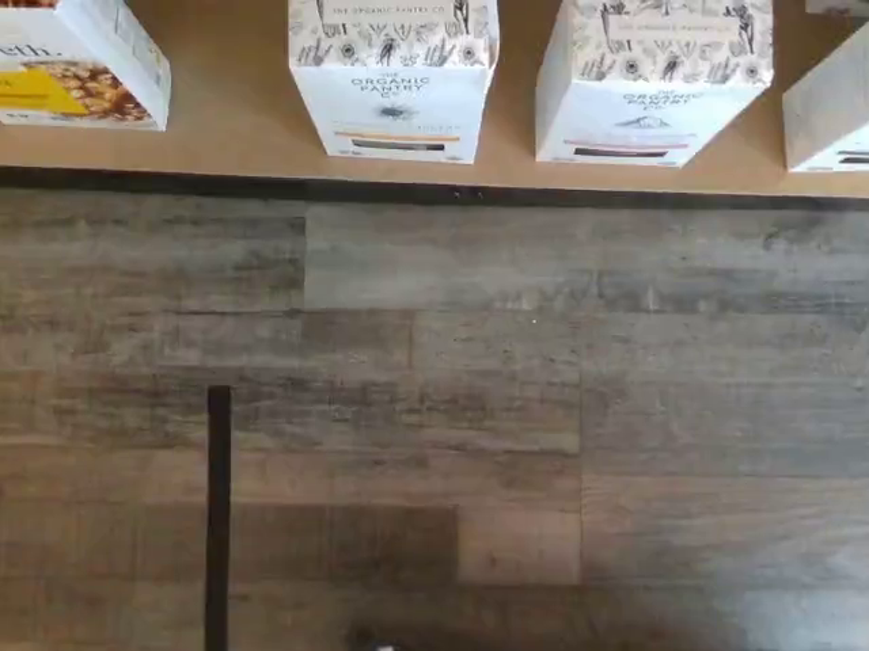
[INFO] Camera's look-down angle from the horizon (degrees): 84
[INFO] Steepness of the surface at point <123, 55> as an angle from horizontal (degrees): 89
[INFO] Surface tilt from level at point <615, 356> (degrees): 0
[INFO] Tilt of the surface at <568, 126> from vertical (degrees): 3
